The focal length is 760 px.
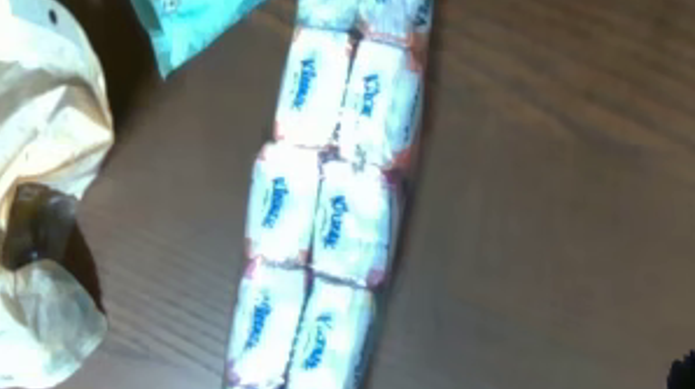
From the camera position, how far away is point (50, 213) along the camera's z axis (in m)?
0.394

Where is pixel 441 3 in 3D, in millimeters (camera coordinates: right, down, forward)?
(49, -101, 396)

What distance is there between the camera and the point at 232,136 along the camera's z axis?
0.402 meters

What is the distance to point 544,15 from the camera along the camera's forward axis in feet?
1.291

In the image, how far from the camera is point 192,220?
0.404 m

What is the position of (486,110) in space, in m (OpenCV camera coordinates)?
(0.071, -0.044, 0.396)

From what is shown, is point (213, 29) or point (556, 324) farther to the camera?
point (556, 324)

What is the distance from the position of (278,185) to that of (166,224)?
0.312ft

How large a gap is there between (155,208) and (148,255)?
2.5 cm

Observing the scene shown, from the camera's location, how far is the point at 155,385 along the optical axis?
16.02 inches

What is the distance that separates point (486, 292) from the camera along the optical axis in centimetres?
39.8

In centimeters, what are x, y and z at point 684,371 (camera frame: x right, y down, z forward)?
(4.1, 2.2, 9.8)

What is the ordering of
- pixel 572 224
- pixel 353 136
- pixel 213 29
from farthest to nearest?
pixel 572 224, pixel 213 29, pixel 353 136

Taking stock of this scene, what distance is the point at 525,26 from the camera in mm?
394

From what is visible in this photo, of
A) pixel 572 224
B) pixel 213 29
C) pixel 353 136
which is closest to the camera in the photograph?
pixel 353 136

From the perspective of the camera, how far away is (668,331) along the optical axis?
39.5 cm

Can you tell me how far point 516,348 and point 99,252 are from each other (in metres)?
0.224

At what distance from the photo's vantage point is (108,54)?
40.4 centimetres

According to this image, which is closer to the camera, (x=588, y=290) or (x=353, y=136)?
(x=353, y=136)

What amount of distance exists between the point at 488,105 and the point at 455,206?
0.055m

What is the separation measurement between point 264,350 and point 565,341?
15.9cm

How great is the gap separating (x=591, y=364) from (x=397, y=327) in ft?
0.321
